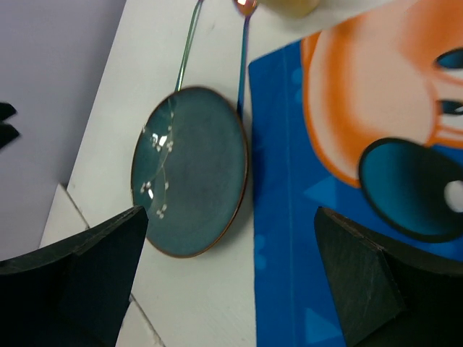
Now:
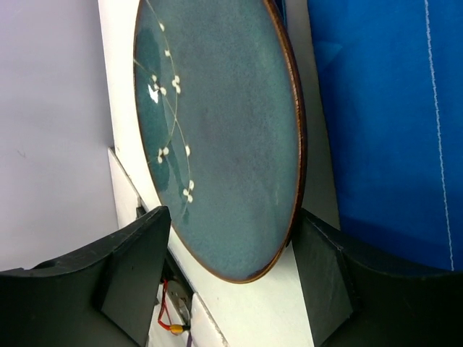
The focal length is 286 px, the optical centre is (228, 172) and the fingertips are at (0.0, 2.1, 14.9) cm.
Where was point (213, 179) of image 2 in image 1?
[183, 203]
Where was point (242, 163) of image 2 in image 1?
[208, 191]
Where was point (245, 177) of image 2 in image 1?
[208, 199]
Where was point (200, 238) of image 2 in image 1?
[166, 239]
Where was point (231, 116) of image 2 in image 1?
[205, 167]
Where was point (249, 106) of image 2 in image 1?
[219, 163]
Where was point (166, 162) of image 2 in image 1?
[146, 192]
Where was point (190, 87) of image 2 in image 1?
[180, 149]
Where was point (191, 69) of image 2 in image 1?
[183, 139]
